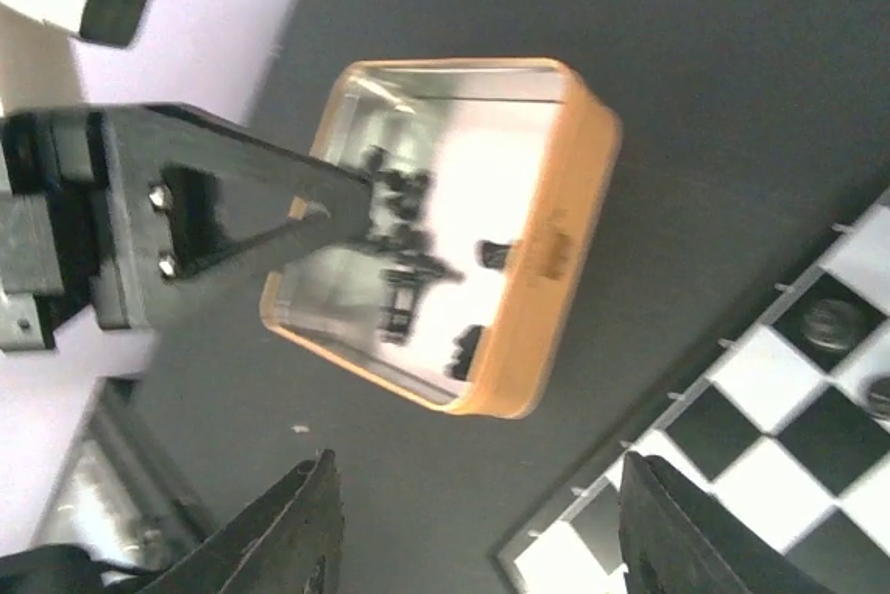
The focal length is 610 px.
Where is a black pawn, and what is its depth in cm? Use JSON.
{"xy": [886, 395], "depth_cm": 21.4}
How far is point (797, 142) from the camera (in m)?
0.272
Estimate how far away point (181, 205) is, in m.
0.191
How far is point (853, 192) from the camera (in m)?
0.239
